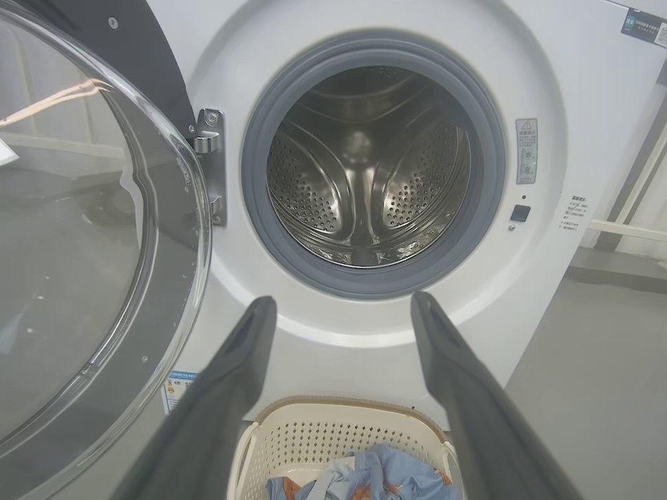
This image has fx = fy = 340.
Which has the larger distance to the camera, point (200, 48) or point (248, 185)? Reply in plain English.
That's point (248, 185).
Tell me how far into the scene point (392, 349) sits, measured from the camera. Reply in plain English.
Somewhere near 53.1 cm.
what depth is point (215, 401) at
Reply in plain English.
Estimated at 7.4 cm.
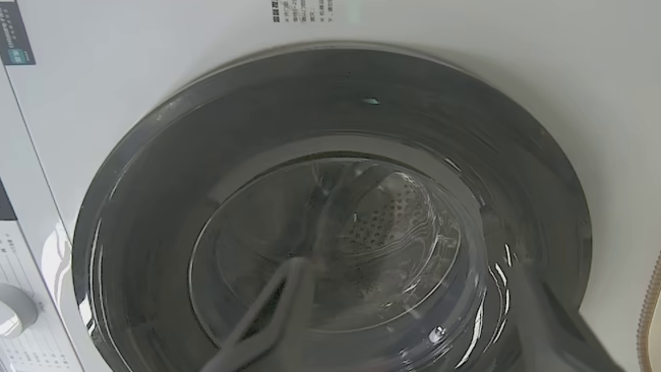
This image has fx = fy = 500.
Which has the larger distance to the camera, point (487, 301) or point (391, 44)? Reply in plain English.
That's point (487, 301).
Tell me how far into the scene point (151, 184) sits, measured from the camera. Reply in plain English.
Somewhere near 41.5 cm.
what depth is point (51, 101) at
Reply in plain English.
Estimated at 43.0 cm.
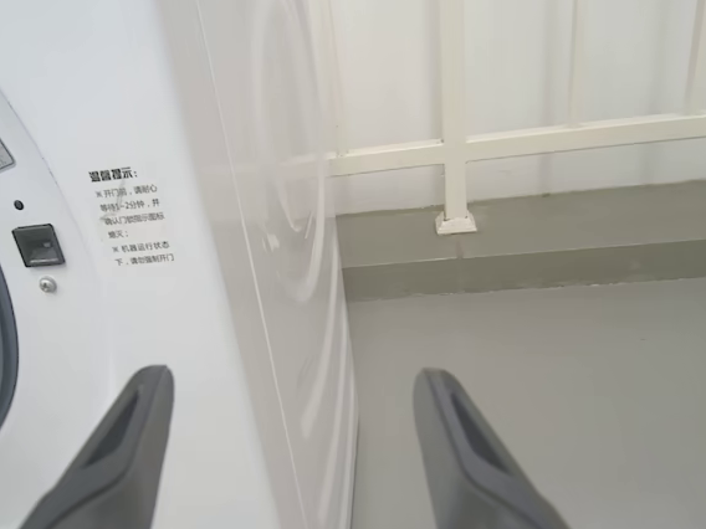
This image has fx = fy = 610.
Which has the larger distance to the camera, point (536, 9) or point (262, 440)? Reply in plain English.
That's point (536, 9).
Tell me how far into the scene point (567, 354) sits, measured from the camera. Reply in plain English.
Somewhere near 96.1 cm.
what depth is point (697, 345) at
Reply in plain English.
Estimated at 94.8 cm.
